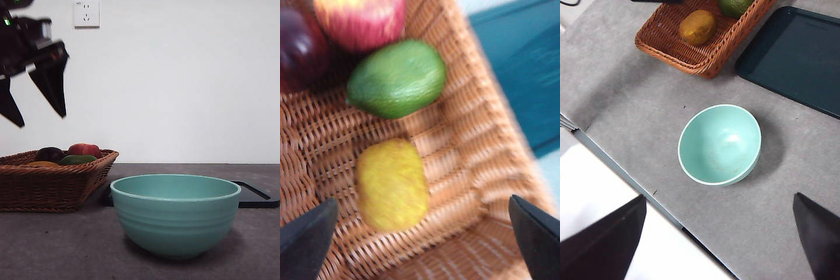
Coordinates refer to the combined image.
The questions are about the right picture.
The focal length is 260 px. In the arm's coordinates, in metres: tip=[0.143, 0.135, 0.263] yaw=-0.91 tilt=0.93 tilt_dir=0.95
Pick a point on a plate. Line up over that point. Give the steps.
Plate: pixel (820, 58)
Going straight down, the gripper lands at: (789, 254)
Offset right in the image ~ 0.084 m
Offset up in the image ~ 0.282 m
Image right, in the arm's axes = (cos(yaw), sin(yaw)) = (cos(-0.91), sin(-0.91)) = (0.614, -0.790)
Image up, in the arm's axes = (-sin(yaw), cos(yaw)) = (0.790, 0.614)
Move = offset right * image right + offset up * image up = 0.084 * (0.614, -0.790) + 0.282 * (0.790, 0.614) = (0.274, 0.107) m
New position = tip + move = (0.143, 0.135) + (0.274, 0.107) = (0.417, 0.242) m
Length of the move = sqrt(0.274**2 + 0.107**2) = 0.294 m
Lined up to begin with (within 0.02 m)? 0.294 >= 0.02, so no
